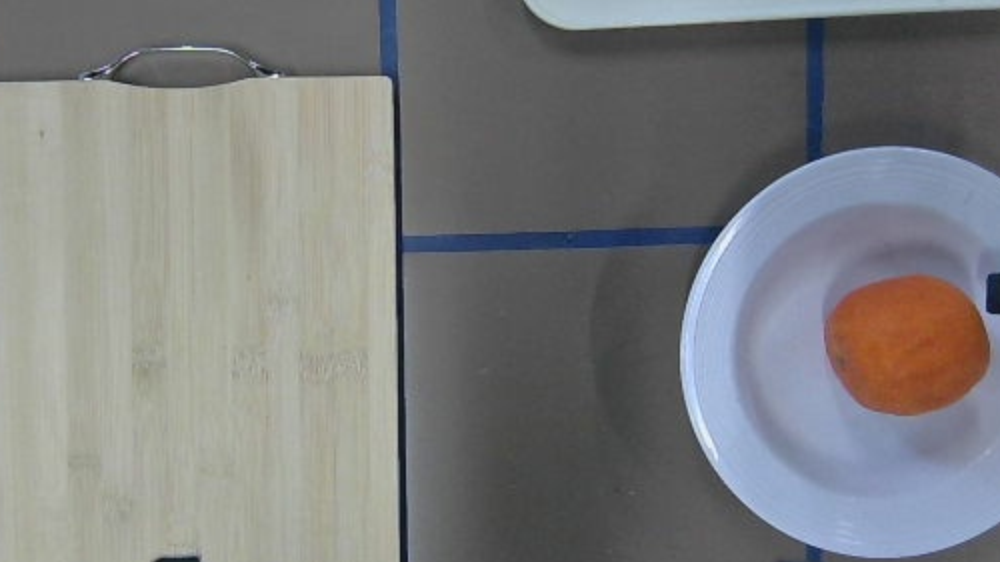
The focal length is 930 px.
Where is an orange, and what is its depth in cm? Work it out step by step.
Position in the image: (905, 341)
Opposite edges: (891, 278), (924, 410)
Apparent size = √((924 − 891)² + (410 − 278)²) = 136 px
Real size ≈ 6.9 cm
Depth = focal length × real size ÷ apparent size = 930 × 6.9 ÷ 136 = 47.2 cm
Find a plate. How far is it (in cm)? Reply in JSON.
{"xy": [843, 477], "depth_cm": 51.3}
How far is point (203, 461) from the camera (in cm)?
53.1
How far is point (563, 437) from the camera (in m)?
0.535
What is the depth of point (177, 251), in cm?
52.6
